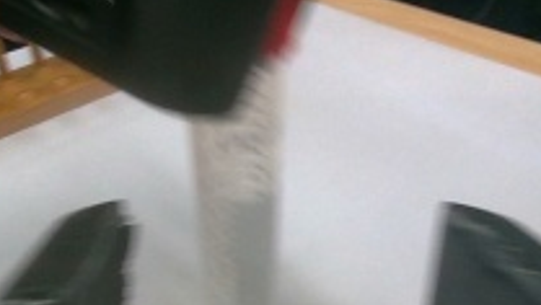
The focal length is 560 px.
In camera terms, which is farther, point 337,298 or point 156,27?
point 337,298

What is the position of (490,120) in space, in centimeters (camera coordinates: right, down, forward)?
(14.4, -2.0, 38.6)

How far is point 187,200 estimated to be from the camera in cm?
32.3

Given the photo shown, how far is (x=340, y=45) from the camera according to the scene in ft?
1.616

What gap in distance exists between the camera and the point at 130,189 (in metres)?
0.332

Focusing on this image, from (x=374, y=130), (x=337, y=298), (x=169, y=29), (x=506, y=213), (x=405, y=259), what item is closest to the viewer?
(x=169, y=29)

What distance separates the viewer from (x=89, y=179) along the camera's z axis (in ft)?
1.124

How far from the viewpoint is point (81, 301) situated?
0.069 metres

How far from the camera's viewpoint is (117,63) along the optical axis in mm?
79

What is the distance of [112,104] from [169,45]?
0.360 metres

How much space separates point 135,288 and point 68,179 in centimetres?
10.9

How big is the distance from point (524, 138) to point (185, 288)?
0.235 m

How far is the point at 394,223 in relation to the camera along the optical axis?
0.303 meters

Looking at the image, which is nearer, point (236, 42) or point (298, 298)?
point (236, 42)

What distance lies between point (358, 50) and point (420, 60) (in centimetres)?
5.2

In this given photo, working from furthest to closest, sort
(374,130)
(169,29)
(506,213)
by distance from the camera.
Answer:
(374,130) > (506,213) > (169,29)

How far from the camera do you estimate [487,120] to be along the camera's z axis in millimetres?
386

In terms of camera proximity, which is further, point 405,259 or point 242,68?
point 405,259

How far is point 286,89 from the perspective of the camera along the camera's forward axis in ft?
1.422

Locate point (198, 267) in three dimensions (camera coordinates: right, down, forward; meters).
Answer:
(-0.037, 0.058, 0.278)

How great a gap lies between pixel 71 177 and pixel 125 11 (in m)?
0.291

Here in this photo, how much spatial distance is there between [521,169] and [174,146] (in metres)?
0.212

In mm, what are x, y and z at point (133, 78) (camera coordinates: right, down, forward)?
(-19, -10, 80)
